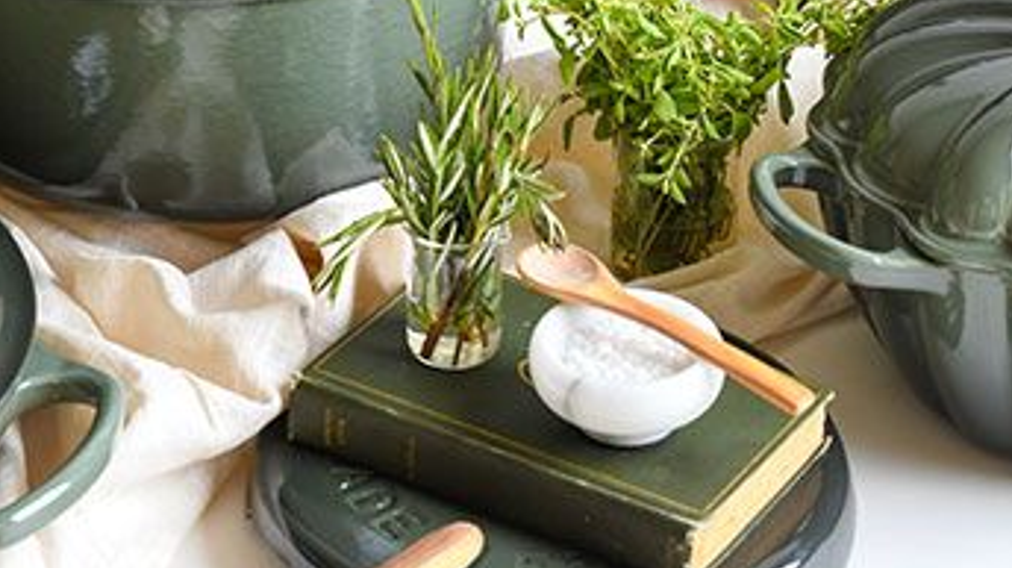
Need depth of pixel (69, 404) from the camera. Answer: 1547 mm
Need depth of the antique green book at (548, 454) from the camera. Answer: 1475 mm
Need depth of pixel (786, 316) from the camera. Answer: 1614 mm
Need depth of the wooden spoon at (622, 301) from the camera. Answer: 1496 mm
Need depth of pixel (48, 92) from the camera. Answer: 1578 mm
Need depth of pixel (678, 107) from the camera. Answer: 1582 mm
